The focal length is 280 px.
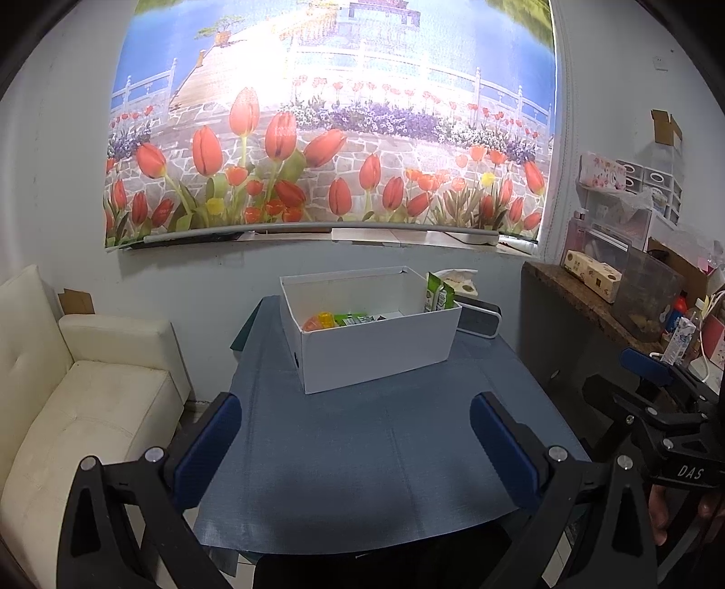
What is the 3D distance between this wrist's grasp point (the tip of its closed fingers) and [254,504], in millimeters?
258

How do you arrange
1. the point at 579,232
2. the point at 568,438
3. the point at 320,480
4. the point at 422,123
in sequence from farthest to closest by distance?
the point at 579,232
the point at 422,123
the point at 568,438
the point at 320,480

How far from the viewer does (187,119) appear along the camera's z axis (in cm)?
47.5

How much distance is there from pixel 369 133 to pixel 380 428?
2.163ft

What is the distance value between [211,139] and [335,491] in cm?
76.7

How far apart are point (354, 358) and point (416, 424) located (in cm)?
13.9

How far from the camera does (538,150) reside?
67.8 cm

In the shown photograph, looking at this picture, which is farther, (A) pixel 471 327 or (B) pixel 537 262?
(B) pixel 537 262

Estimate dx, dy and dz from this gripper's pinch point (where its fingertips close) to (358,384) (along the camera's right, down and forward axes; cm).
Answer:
(0.2, 8.3, 32.4)

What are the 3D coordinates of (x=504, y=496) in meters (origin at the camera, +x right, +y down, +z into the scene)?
(0.193, 0.241, 0.271)

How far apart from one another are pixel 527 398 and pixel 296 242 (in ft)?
2.210

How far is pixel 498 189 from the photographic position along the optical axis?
0.741 metres

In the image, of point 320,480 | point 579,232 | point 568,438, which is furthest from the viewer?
point 579,232

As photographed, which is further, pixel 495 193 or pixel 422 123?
pixel 495 193

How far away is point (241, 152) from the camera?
1.855ft

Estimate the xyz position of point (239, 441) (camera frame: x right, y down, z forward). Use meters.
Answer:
(-0.162, 0.177, 0.331)

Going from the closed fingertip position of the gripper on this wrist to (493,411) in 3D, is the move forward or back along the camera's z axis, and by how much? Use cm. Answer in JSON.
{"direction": "back", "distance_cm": 4.0}

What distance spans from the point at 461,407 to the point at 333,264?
1.730 feet

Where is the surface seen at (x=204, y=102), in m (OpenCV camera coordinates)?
(-0.382, -0.525, 0.464)

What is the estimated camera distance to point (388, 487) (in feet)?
0.965

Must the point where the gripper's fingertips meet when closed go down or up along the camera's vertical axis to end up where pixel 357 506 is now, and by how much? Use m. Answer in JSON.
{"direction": "down", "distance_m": 0.191}

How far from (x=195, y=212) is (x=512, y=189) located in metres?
0.960

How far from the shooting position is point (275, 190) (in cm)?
63.6

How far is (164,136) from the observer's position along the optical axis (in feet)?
1.569

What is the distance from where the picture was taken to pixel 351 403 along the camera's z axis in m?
0.418

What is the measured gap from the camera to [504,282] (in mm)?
873

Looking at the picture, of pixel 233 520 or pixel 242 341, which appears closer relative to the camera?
pixel 233 520
